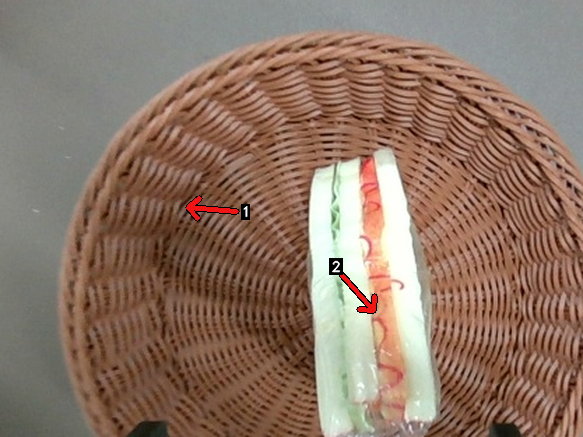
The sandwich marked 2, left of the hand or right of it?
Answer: Right.
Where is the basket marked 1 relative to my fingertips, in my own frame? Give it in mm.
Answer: Left: 97 mm / up: 55 mm / forward: 170 mm.
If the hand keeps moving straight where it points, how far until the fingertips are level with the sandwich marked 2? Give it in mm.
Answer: 74 mm.
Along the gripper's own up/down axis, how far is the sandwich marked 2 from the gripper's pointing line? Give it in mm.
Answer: Up: 17 mm.
